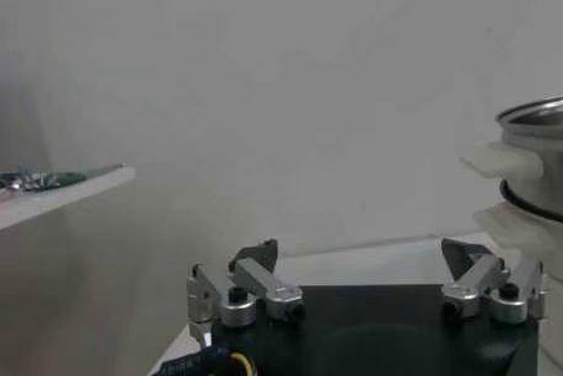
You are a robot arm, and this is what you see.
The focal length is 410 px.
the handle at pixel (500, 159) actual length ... 62mm
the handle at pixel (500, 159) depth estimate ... 338mm
